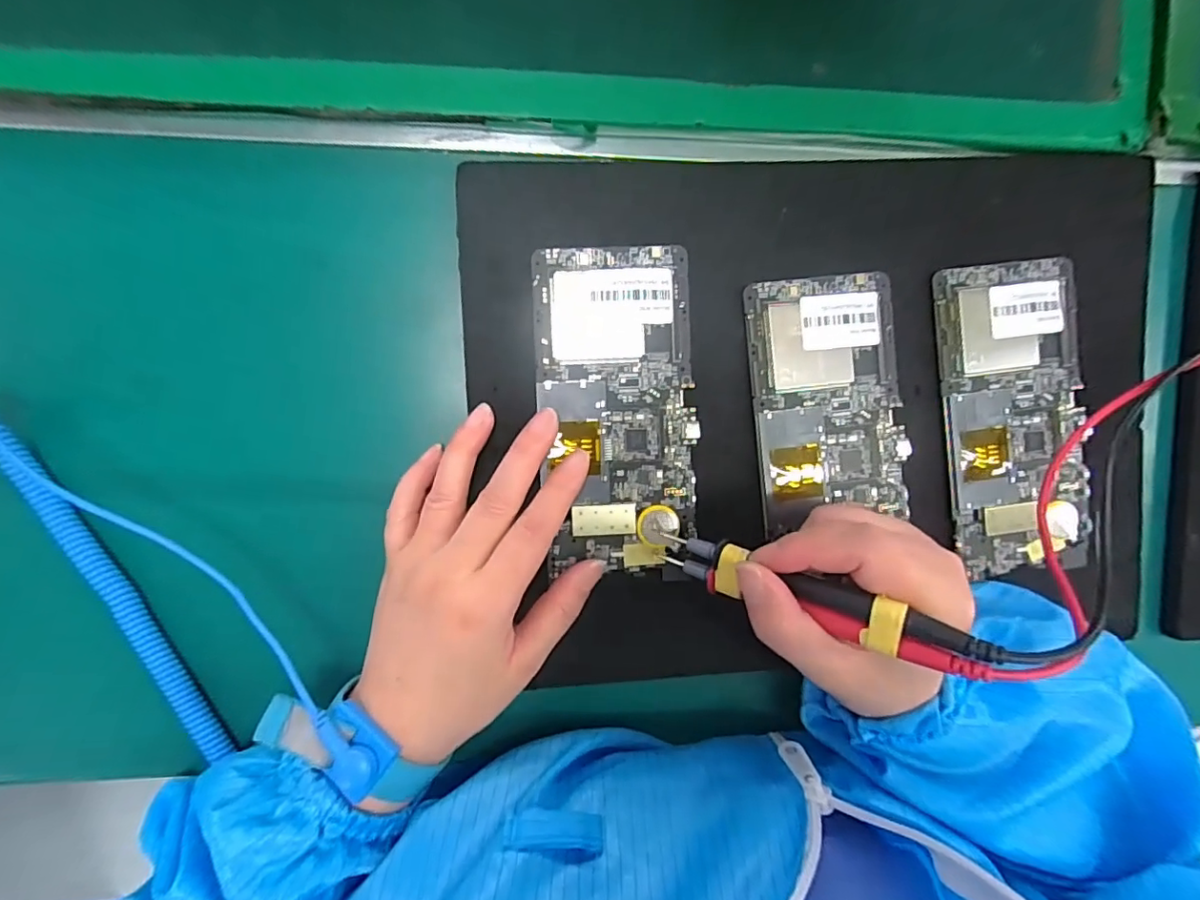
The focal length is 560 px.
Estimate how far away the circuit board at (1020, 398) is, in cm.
27.9
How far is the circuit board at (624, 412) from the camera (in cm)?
26.1
